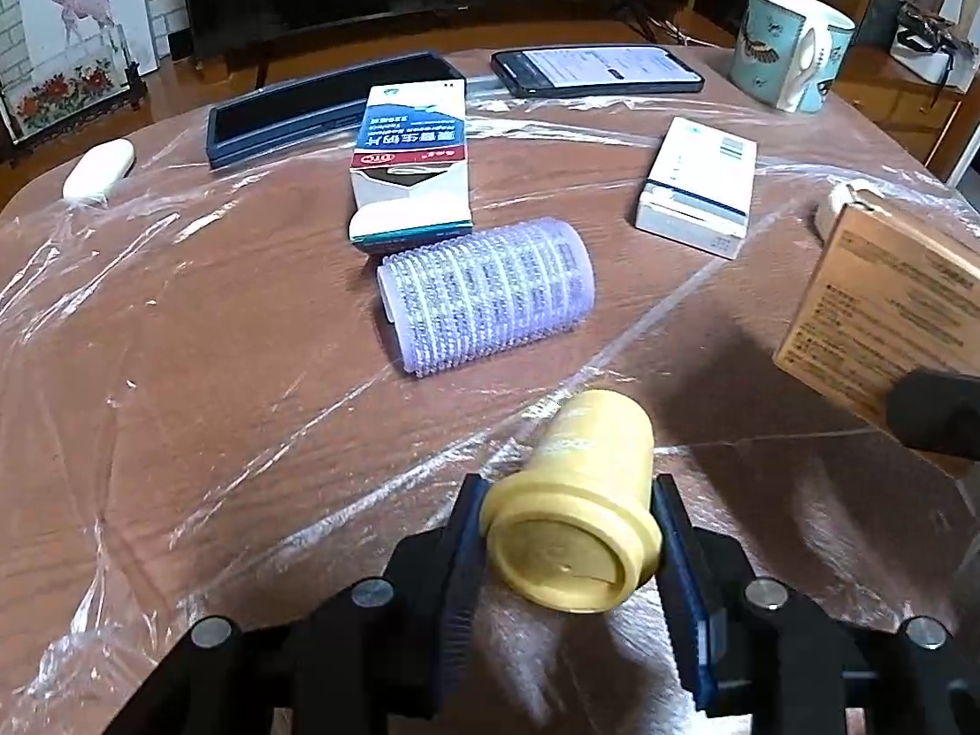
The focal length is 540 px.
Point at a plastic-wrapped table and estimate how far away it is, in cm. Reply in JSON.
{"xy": [174, 407], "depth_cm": 16.6}
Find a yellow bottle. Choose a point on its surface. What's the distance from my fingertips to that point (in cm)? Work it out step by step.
Where the fingertips would meet: pixel (565, 506), depth ≈ 13.1 cm
Yellow bottle: pixel (581, 504), depth ≈ 9.4 cm
Forward = object depth − fingertip depth = 9.4 − 13.1 = -3.7 cm
Right of the fingertips ≈ 0.3 cm
Down from the fingertips ≈ -1.0 cm
Distance = √(forward² + right² + down²) = √((-3.7)² + 0.3² + (-1.0)²) = 3.8 cm
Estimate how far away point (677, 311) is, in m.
0.221
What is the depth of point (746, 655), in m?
0.068
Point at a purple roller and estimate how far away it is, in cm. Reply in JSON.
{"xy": [488, 296], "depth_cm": 17.6}
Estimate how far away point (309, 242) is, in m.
0.221
